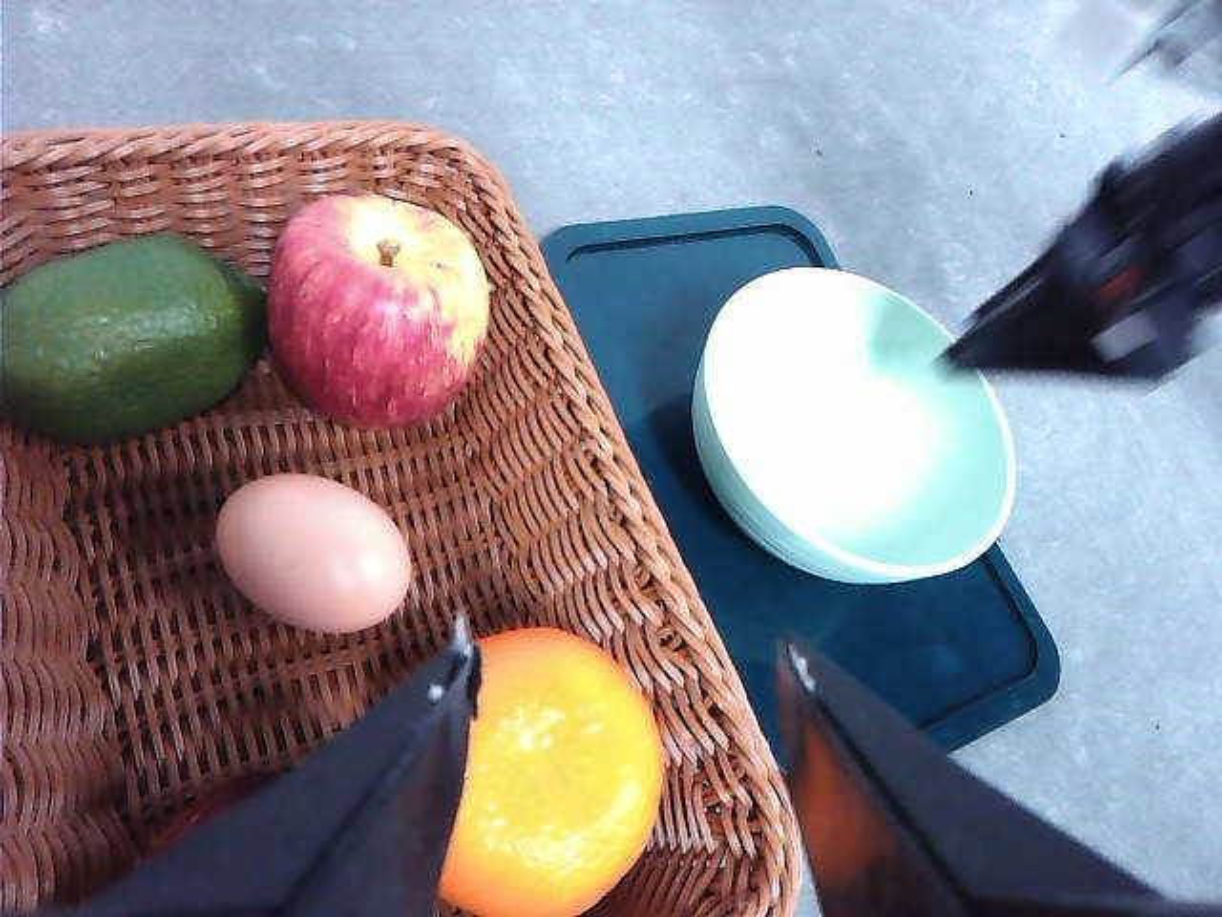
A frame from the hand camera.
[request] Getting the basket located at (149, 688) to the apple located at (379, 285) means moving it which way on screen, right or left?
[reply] Right.
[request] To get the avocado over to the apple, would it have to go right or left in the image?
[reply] Right.
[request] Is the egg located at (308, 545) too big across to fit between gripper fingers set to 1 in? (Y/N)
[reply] Y.
